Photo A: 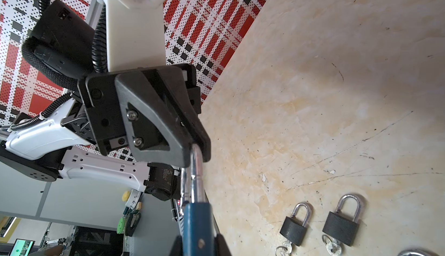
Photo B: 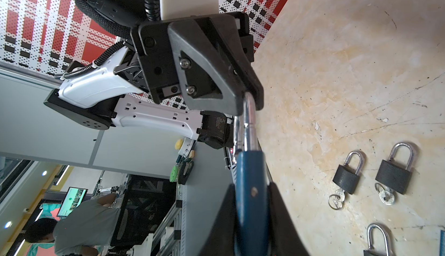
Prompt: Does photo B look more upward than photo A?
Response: no

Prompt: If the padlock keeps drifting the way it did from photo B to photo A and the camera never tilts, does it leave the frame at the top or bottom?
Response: bottom

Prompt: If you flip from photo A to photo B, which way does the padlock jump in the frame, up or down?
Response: up

